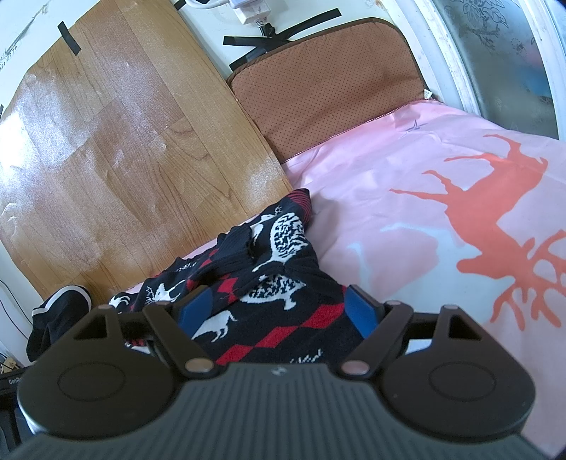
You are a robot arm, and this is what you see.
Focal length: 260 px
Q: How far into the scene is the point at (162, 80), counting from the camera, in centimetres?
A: ~30.6 centimetres
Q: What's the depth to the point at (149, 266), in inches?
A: ~16.4 inches
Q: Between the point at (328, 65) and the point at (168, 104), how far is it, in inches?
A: ~9.1 inches
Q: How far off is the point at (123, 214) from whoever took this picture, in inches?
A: ~15.0 inches
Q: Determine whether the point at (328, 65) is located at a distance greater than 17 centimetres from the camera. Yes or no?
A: Yes
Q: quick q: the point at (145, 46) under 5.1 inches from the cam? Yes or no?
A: No
